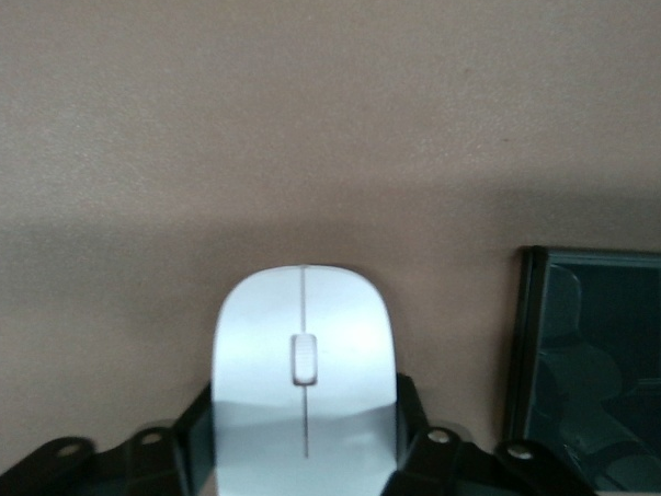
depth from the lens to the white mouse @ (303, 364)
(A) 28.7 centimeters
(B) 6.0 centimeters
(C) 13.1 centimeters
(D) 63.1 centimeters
C
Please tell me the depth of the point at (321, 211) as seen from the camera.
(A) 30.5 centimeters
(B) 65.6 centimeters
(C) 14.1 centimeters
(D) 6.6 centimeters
C
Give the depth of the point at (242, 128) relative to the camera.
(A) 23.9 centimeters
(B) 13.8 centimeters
B
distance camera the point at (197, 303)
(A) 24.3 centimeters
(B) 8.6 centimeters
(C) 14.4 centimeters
C
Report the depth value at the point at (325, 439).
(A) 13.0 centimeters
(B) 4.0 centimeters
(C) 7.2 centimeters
A
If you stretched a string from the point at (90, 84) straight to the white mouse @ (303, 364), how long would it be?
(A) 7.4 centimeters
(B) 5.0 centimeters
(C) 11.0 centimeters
C
